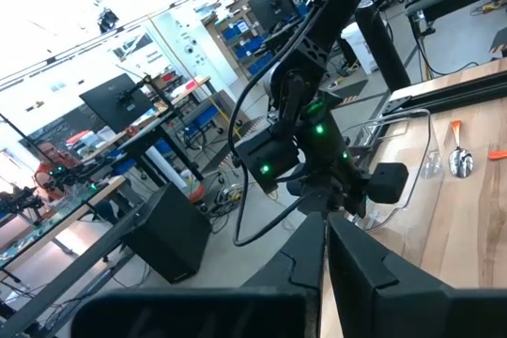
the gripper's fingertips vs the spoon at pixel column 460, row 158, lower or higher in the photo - lower
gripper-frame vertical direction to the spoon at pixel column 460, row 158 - down
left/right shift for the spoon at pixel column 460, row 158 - 24.8 centimeters to the right
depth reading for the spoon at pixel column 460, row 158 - 48.1 centimeters
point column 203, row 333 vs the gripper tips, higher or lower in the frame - lower
